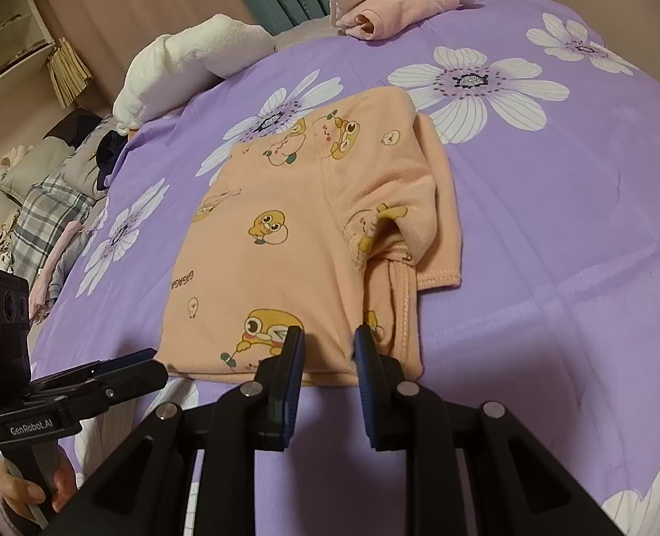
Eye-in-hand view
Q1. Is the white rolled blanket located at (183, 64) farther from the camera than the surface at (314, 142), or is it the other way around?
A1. white rolled blanket located at (183, 64)

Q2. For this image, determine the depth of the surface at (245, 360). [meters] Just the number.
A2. 0.130

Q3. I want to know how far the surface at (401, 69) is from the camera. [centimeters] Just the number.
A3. 31.2

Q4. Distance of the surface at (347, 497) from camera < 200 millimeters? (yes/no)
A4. yes

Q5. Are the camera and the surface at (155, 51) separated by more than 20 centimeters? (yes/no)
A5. yes

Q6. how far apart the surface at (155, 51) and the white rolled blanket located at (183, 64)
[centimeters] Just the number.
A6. 8.5

